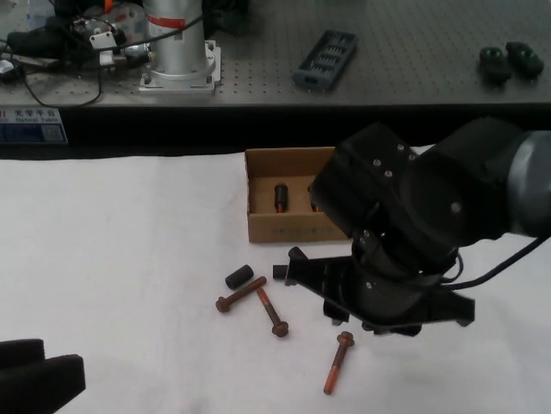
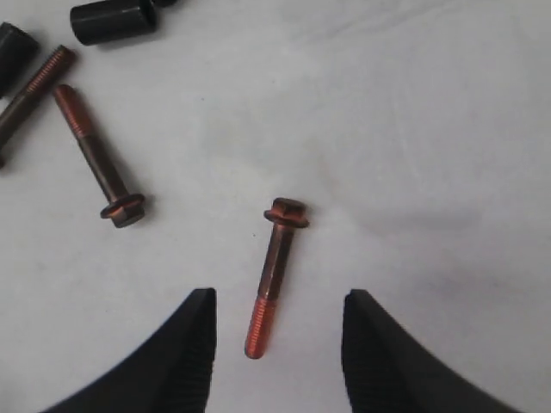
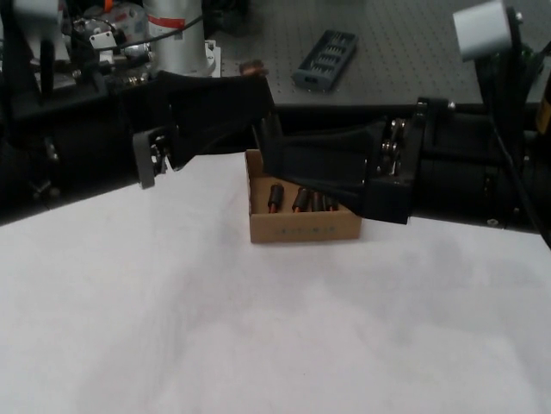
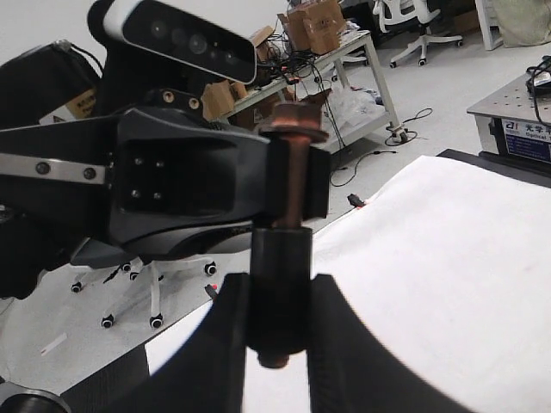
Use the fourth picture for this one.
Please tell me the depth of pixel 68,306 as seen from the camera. about 2.498 meters
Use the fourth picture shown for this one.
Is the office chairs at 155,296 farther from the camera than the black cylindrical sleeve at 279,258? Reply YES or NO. YES
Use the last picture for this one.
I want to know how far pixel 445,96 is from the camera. about 2.587 meters
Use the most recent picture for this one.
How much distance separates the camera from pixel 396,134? about 2.396 meters
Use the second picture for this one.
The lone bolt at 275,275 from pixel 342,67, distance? about 0.094 meters
